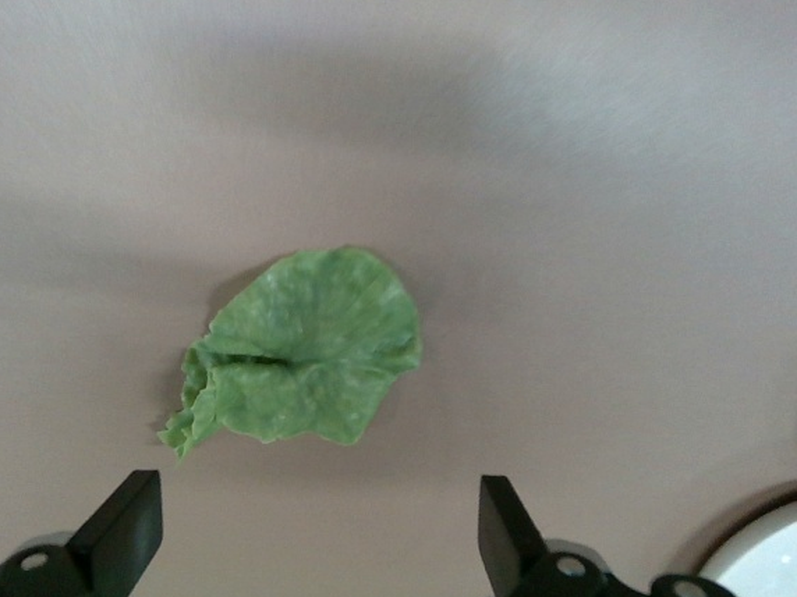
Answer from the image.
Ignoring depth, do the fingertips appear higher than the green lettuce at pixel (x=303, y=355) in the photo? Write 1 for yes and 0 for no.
0.
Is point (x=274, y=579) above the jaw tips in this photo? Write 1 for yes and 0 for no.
0.
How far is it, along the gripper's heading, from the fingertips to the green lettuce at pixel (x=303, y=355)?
Around 122 millimeters to go.
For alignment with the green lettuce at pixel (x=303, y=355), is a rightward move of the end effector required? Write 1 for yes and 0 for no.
0
